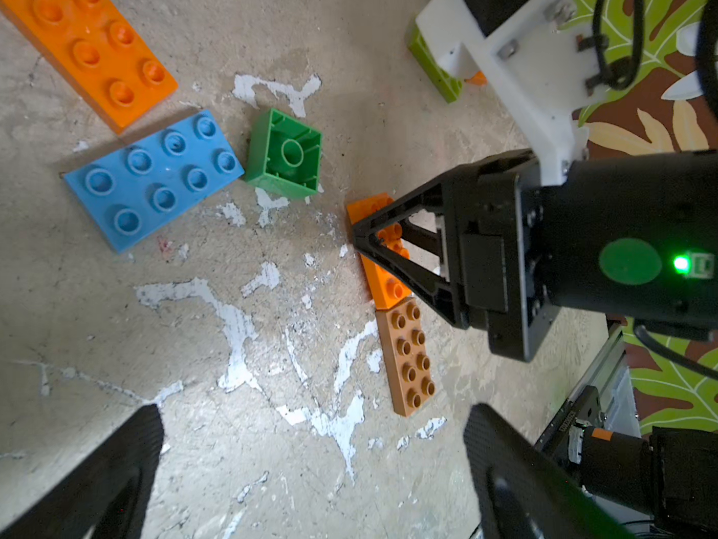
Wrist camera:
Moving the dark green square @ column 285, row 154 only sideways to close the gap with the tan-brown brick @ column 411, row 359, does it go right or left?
right
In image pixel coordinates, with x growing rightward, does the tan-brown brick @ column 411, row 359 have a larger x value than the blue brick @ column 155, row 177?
yes
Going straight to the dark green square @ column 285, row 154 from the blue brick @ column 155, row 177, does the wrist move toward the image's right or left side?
right
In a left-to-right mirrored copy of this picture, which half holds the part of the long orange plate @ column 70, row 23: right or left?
right
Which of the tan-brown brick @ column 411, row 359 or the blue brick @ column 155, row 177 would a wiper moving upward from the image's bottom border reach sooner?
the tan-brown brick
